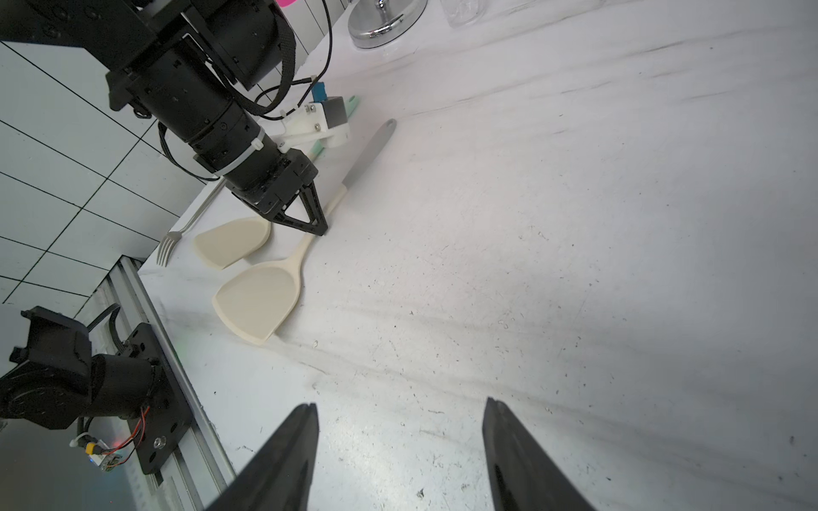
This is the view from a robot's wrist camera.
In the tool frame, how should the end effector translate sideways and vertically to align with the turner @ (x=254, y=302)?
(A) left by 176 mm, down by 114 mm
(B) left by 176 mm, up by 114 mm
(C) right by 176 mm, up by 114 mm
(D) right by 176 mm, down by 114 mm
A

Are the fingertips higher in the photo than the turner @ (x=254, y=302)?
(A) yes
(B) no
B

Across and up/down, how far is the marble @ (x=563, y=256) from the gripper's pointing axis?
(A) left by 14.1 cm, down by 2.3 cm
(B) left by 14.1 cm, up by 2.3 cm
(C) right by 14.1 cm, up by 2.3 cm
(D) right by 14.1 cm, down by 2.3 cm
D

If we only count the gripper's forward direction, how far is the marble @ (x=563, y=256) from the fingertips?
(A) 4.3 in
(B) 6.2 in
B

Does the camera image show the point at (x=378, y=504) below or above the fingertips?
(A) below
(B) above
A

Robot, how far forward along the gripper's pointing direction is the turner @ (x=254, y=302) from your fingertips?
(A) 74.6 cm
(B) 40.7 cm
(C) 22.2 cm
C

